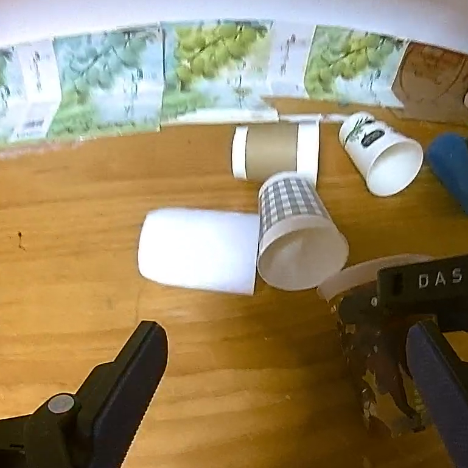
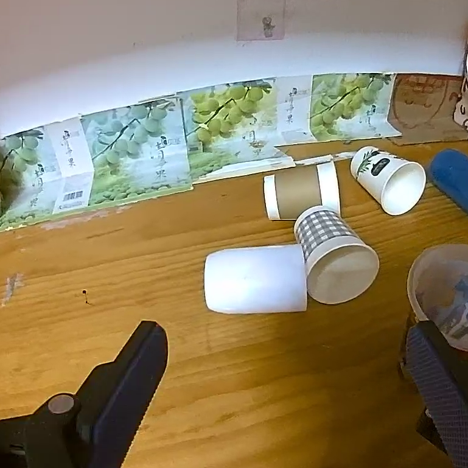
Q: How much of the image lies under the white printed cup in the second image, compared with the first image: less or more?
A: less
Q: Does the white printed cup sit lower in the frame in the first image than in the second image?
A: no
